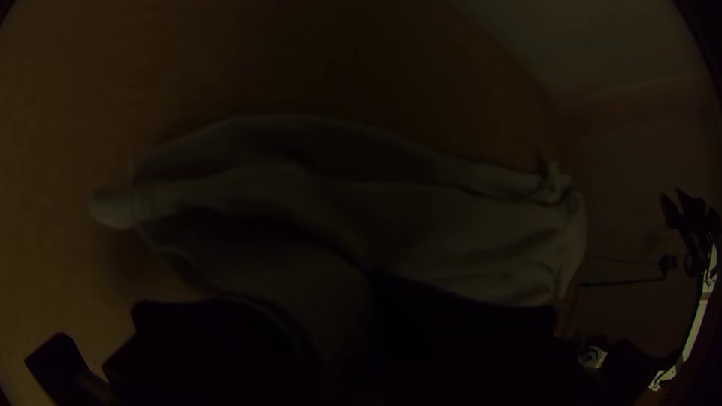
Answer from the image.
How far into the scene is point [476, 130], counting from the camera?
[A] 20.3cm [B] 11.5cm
A
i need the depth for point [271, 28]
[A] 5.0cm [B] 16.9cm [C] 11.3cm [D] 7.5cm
C
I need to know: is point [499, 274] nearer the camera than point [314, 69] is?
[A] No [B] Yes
A
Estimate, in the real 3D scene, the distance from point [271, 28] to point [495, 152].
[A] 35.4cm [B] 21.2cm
B
